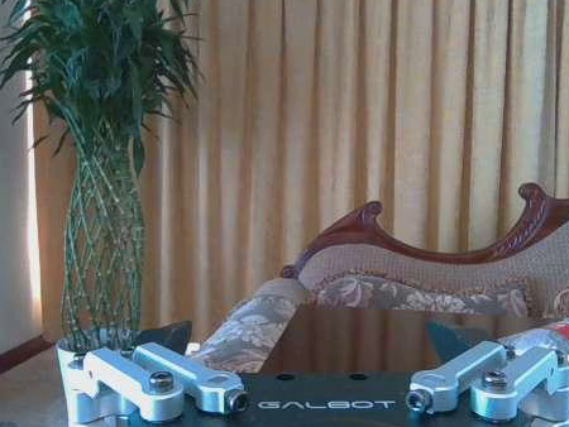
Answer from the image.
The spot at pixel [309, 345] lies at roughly 1.9 ft from the camera.
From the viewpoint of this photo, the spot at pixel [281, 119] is 8.0 ft away.
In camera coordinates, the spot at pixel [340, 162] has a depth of 7.8 ft.
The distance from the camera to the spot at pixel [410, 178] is 7.6 ft.
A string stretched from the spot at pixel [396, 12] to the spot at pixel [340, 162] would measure 2.4 ft.
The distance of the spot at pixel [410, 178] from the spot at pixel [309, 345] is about 6.1 ft.
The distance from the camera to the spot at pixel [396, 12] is 7.6 ft.
